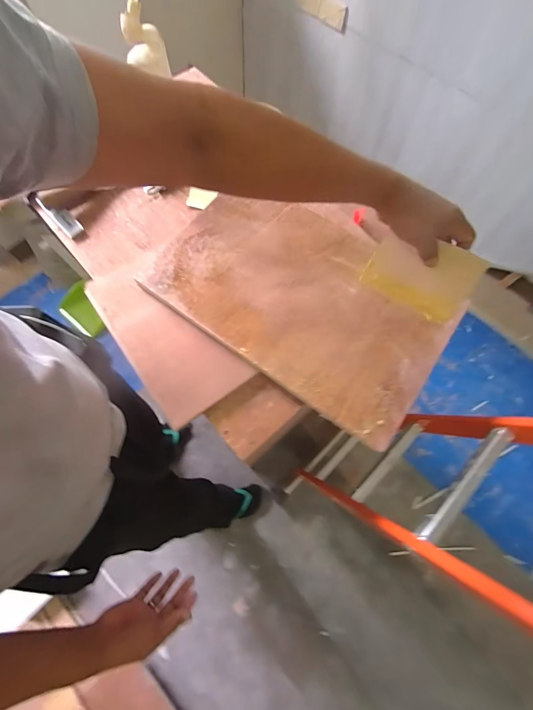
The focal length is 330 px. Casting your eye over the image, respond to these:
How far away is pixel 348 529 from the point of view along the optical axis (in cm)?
122.5

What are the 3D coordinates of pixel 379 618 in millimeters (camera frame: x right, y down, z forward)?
(391, 912, 1152)

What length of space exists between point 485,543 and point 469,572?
0.928 m

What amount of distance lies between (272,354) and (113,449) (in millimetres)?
309

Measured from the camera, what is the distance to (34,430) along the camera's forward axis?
0.269 m

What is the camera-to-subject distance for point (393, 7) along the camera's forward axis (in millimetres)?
1167

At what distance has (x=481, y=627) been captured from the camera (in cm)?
111.9

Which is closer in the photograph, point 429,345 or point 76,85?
point 76,85

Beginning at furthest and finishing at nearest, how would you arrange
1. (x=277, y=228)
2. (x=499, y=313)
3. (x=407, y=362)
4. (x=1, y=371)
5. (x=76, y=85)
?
(x=499, y=313) > (x=277, y=228) > (x=407, y=362) > (x=1, y=371) > (x=76, y=85)

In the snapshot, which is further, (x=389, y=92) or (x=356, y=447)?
(x=389, y=92)

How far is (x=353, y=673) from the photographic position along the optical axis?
3.605ft

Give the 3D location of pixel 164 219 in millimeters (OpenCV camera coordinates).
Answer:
(-241, -320, 765)

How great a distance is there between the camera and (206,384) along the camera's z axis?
0.610 metres

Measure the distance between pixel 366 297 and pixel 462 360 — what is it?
106.9cm

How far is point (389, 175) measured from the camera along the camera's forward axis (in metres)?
0.375

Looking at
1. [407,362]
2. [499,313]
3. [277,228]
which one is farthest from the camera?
[499,313]

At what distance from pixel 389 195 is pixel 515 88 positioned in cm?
141.1

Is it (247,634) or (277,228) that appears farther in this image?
(247,634)

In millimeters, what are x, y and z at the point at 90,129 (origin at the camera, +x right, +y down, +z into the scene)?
(-105, -135, 193)

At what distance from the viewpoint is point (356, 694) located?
107.4 cm

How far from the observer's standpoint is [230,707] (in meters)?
1.056

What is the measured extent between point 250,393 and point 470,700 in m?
1.368

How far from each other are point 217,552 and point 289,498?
329mm
